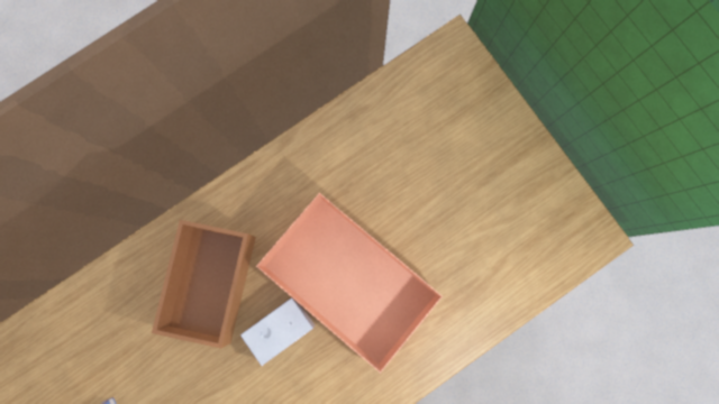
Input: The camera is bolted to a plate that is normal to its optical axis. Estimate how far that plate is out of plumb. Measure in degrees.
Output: 83 deg
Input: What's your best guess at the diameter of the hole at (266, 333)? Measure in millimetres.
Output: 19 mm
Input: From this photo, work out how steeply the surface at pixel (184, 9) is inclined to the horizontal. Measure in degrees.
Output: 90 deg
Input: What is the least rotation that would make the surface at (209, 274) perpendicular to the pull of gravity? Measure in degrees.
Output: 0 deg
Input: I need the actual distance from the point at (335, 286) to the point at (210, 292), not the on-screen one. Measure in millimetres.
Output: 222 mm
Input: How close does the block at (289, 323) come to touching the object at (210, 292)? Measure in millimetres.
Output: 22 mm
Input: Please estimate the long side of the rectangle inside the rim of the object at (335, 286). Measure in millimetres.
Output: 266 mm
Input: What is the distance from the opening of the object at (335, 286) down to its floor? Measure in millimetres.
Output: 78 mm
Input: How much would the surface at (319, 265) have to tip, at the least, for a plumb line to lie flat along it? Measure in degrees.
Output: 90 deg
